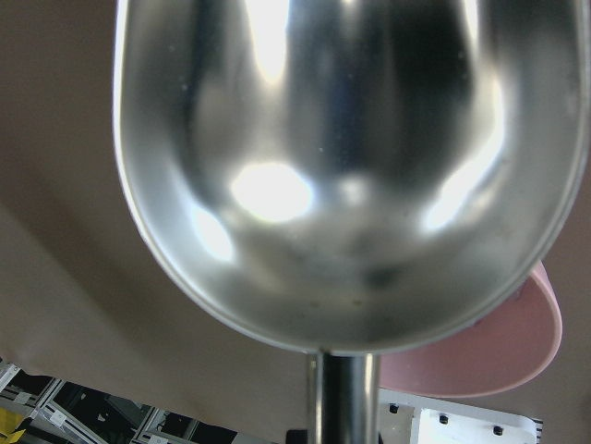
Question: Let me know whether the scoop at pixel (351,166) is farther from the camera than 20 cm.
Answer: no

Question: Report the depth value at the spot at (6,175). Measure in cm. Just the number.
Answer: 50.4

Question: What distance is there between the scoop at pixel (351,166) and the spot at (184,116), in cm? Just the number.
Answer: 4.5

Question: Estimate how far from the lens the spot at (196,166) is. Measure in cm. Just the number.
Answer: 10.8

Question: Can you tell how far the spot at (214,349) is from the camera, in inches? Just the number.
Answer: 25.1

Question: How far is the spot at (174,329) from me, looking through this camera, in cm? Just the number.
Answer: 64.0

